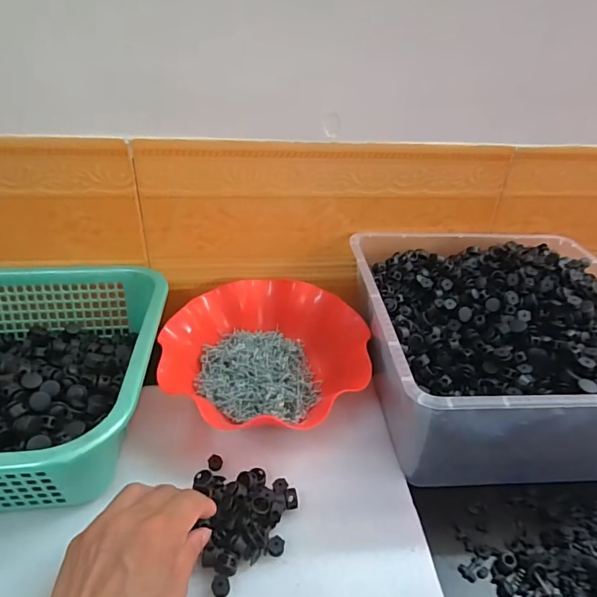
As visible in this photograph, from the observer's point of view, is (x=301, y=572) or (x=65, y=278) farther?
(x=65, y=278)

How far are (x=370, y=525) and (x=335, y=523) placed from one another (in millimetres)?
30

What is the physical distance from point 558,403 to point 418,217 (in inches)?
12.12

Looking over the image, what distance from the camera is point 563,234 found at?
24.86 inches

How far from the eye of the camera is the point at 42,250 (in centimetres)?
56.7

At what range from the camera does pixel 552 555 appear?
379 mm

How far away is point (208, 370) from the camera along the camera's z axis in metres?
0.52

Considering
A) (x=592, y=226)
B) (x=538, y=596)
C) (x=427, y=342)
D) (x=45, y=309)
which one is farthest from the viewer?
(x=592, y=226)

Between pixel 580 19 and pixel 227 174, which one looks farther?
pixel 580 19

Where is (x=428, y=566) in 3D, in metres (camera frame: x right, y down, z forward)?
(0.105, 0.216, 0.361)

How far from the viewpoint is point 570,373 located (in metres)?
0.41

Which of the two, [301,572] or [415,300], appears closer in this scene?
[301,572]

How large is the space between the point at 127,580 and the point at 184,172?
40.9cm

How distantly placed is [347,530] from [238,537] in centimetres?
9.3

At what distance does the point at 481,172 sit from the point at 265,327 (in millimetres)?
337

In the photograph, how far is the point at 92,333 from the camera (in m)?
0.57

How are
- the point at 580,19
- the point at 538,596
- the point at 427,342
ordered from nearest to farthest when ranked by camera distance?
1. the point at 538,596
2. the point at 427,342
3. the point at 580,19

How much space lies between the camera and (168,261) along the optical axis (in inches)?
22.77

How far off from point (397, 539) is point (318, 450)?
10.6 centimetres

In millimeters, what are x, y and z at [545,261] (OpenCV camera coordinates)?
(294, -44, 531)

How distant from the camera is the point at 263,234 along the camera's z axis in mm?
578

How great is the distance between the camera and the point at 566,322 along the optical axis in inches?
18.50

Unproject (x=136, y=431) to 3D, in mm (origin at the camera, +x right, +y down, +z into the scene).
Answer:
(-165, 135, 454)
